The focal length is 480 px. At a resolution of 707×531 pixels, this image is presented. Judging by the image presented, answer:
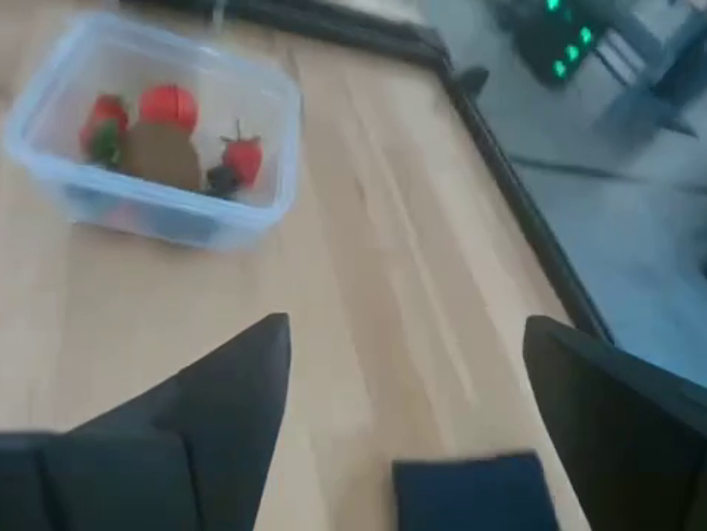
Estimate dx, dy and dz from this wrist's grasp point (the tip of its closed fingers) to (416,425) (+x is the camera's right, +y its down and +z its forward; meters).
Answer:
(0.034, 0.096, 0.233)

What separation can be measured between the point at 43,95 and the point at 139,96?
0.104 meters

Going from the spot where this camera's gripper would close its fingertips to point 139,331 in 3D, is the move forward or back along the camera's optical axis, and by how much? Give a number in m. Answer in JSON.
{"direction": "forward", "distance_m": 0.189}

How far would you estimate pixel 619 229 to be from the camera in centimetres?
246.8

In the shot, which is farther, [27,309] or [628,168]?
[628,168]

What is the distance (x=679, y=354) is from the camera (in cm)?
201.9

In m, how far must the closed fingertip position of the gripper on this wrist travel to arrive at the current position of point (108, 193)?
0.238

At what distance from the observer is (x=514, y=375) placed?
413 millimetres

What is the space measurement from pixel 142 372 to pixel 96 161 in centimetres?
16.5

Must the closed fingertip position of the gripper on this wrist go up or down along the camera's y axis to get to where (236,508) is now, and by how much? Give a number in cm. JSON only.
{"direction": "down", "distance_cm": 2.3}

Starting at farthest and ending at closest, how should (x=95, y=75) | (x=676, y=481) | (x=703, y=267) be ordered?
(x=703, y=267)
(x=95, y=75)
(x=676, y=481)

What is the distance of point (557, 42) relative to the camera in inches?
120.44

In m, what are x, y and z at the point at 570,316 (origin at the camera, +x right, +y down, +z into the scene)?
(0.219, 0.051, 0.478)

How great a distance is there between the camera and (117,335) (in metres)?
0.291

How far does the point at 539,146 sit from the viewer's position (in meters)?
2.603

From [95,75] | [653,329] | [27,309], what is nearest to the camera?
[27,309]

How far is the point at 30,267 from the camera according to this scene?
0.960 ft

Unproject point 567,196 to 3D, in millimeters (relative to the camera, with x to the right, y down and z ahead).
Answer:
(1102, -352, 2446)

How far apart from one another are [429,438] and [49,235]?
0.954 feet

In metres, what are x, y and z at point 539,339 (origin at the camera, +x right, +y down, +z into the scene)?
(0.039, 0.015, 0.099)

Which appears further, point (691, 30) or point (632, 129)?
point (632, 129)

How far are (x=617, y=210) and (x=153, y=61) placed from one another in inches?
108.16

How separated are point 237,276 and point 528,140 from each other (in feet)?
8.351

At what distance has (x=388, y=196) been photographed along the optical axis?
0.483 m

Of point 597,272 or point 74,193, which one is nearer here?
point 74,193

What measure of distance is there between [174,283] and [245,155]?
125 millimetres

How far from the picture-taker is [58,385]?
0.262 meters
